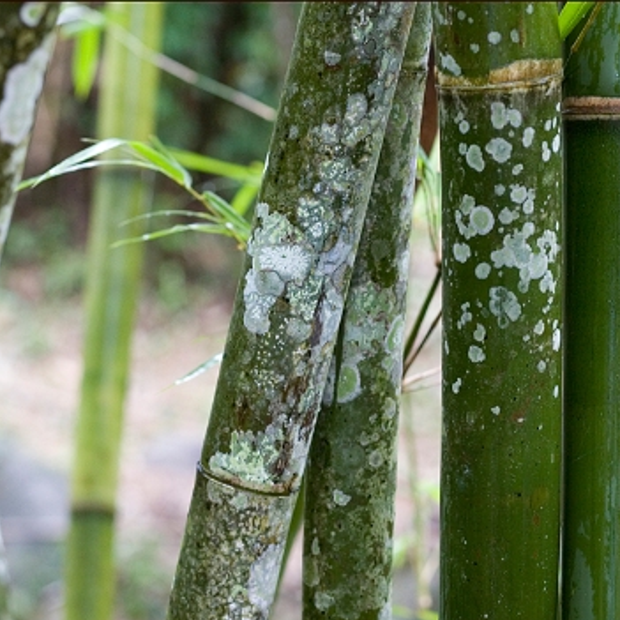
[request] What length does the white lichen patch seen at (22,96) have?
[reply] 58 mm
